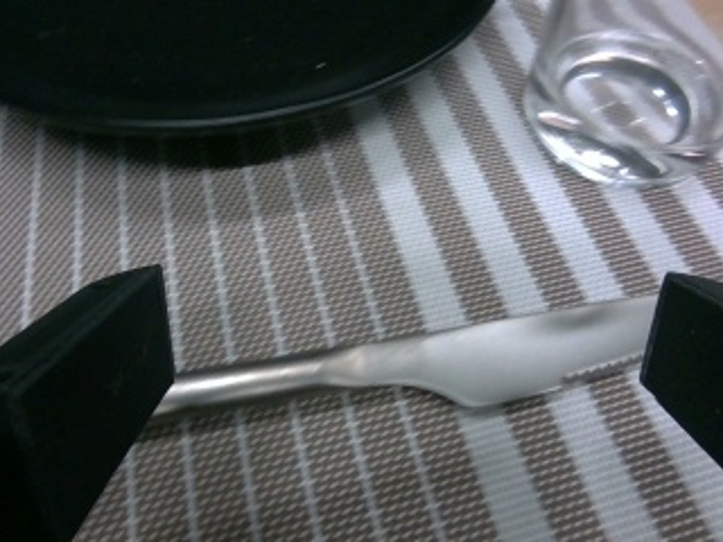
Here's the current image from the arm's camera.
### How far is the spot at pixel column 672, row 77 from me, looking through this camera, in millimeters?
175 mm.

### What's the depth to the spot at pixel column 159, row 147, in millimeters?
157 mm.

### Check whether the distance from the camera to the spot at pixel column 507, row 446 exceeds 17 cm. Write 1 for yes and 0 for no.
0

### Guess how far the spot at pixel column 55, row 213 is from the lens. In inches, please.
5.7 in.

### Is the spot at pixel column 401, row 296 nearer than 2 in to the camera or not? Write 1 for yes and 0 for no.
0

